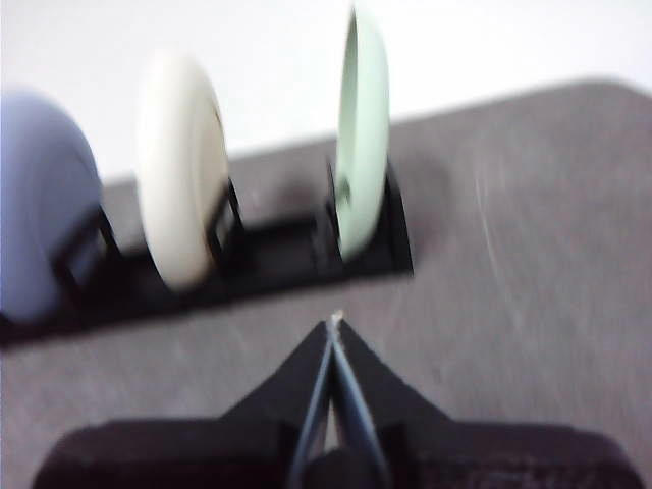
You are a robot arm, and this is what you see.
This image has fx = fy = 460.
(1) Report the depth value at the rack seen at (256, 256). Answer in millimeters.
Solution: 476
(2) Tell me the distance between the rack seen at (256, 256) and the spot at (469, 58). Answer in millimeters.
Solution: 476
(3) Tell me the distance from the viewpoint to the spot at (33, 469). Answer in millimeters.
Solution: 308
(4) What is the depth value of the spot at (535, 34) in millimeters?
Solution: 693
(5) Say which is more distant from the camera: the spot at (551, 414) or the spot at (475, 123).
Solution: spot at (475, 123)
